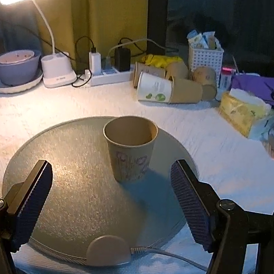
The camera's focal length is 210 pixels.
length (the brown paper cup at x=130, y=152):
90 millimetres
